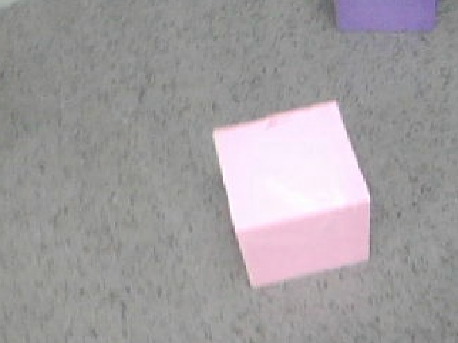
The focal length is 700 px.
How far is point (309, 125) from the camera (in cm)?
32.8
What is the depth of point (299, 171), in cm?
31.6
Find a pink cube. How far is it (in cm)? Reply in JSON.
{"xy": [299, 197], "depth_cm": 31.0}
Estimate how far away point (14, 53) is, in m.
0.454
